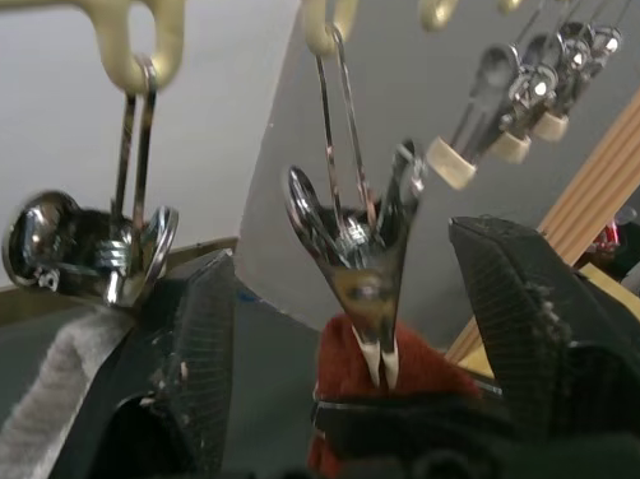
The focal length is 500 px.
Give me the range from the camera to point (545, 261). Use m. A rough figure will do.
0.08 m.

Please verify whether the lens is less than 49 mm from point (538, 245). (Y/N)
N.

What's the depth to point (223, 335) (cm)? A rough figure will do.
9 cm.

